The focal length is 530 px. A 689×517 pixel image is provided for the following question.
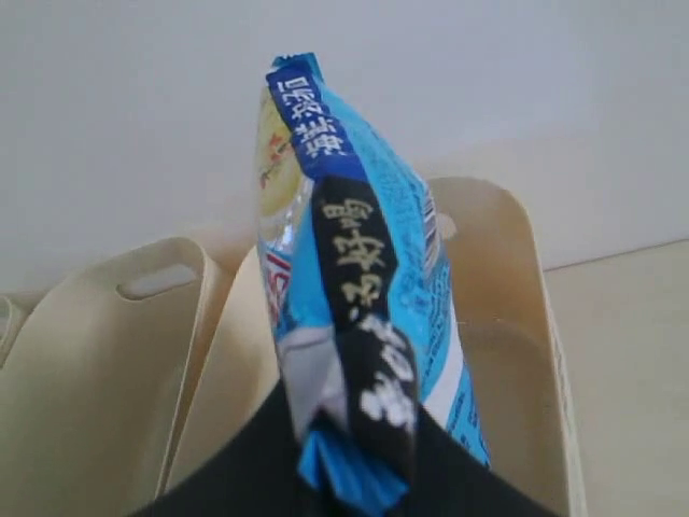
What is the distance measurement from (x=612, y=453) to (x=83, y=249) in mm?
394

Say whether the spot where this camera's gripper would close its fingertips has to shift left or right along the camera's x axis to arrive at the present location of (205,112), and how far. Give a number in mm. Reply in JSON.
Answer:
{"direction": "left", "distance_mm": 81}

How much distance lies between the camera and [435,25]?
0.262 m

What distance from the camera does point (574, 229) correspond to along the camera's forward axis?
0.373m

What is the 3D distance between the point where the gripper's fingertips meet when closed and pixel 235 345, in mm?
211

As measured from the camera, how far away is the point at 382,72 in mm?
284

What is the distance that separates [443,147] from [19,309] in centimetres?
39.4

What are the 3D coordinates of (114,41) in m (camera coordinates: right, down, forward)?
(-0.119, -0.099, 0.276)

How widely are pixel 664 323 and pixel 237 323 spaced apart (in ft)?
0.881

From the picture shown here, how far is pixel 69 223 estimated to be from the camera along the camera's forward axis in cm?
39.6

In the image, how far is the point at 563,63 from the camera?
0.901ft

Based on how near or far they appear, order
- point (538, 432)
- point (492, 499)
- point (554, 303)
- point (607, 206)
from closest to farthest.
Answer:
1. point (492, 499)
2. point (538, 432)
3. point (607, 206)
4. point (554, 303)

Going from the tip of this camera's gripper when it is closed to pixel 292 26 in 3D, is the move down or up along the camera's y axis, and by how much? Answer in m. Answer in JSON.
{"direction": "up", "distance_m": 0.135}

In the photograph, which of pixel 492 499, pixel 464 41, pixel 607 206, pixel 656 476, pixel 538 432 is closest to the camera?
pixel 492 499

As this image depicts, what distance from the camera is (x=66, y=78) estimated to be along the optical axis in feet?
0.969

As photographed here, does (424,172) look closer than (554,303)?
Yes

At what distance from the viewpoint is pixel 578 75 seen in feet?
0.918

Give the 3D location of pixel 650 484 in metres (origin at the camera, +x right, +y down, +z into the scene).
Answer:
(0.167, 0.136, 0.292)

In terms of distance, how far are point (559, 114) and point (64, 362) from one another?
1.372 ft

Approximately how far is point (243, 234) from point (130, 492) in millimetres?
220

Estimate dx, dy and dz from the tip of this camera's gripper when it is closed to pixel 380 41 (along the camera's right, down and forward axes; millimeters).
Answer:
(19, -129, 150)

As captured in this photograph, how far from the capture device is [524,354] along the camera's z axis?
35.8 cm

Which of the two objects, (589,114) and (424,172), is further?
(424,172)

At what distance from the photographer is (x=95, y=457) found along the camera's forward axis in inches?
16.53

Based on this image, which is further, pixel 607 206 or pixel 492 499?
pixel 607 206

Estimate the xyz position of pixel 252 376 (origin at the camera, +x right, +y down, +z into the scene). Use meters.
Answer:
(-0.056, 0.086, 0.323)

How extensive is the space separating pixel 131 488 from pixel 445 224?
320 millimetres
